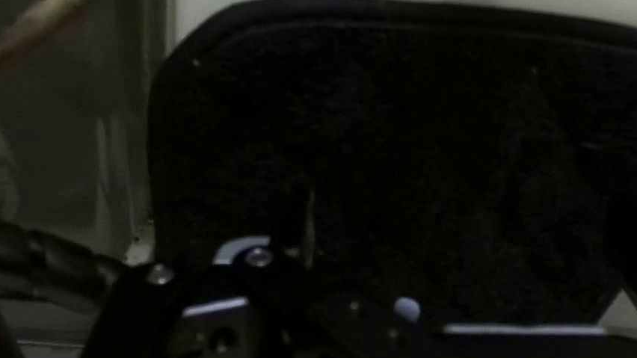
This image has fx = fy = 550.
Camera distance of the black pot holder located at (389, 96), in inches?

5.8 in.

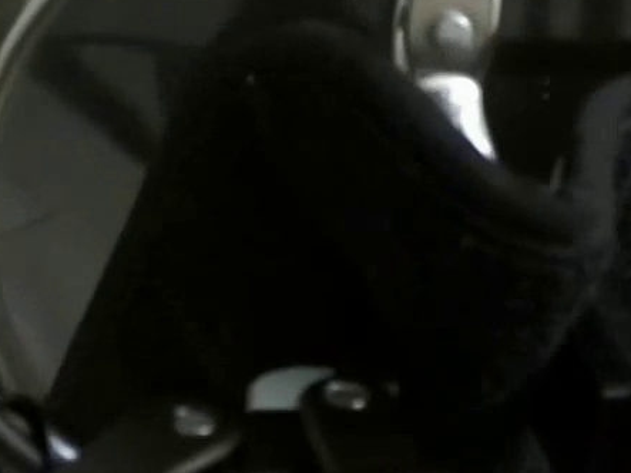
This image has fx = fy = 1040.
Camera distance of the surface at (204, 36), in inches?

6.8 in.

